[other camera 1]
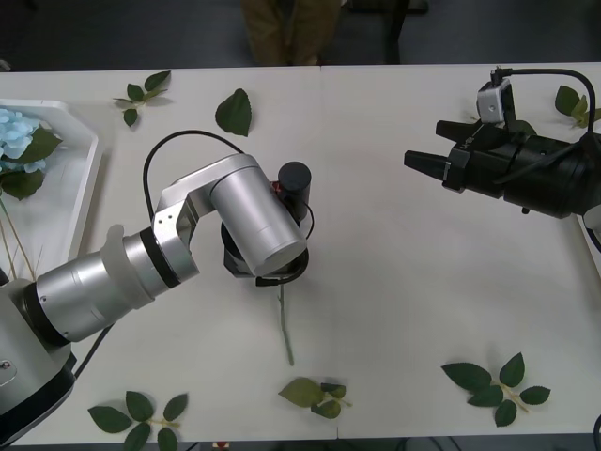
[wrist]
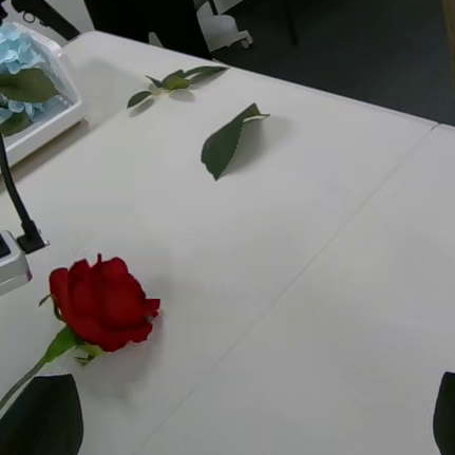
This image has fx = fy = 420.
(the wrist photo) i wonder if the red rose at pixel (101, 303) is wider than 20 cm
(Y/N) N
